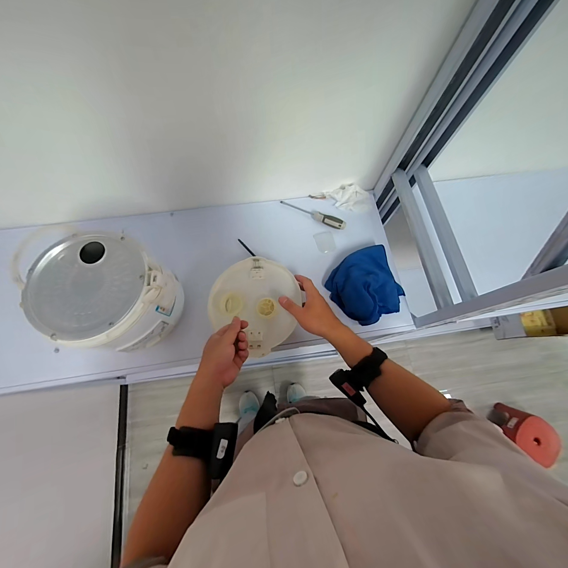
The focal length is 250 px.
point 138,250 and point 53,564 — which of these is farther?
point 53,564

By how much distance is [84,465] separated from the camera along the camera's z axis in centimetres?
109.3

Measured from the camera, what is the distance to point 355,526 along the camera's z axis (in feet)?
0.63

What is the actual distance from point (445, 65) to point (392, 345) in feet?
4.74

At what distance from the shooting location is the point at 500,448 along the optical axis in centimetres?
29.8

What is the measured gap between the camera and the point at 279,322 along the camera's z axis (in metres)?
0.55

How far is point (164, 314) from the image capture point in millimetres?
490

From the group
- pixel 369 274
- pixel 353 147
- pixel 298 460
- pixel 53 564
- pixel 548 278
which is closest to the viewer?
pixel 298 460

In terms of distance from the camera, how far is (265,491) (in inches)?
10.54

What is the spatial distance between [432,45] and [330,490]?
0.67 m

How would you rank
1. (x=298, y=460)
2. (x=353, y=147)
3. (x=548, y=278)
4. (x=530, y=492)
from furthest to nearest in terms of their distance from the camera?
(x=353, y=147) → (x=548, y=278) → (x=298, y=460) → (x=530, y=492)

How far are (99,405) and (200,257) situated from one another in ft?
3.39

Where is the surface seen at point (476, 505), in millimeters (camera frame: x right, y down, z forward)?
(151, 174, 198)

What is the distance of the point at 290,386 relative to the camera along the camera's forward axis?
141.2 cm

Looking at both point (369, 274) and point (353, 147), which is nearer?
point (369, 274)

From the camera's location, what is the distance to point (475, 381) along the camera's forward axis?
1.59 m

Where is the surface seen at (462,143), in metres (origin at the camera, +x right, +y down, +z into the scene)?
(0.376, -0.296, 0.530)

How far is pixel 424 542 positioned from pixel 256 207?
2.301 feet

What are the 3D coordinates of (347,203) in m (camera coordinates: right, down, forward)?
(0.179, -0.226, 0.704)

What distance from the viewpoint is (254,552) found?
19.8 cm

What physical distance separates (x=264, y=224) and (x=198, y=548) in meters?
0.66

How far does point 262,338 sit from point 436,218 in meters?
0.50
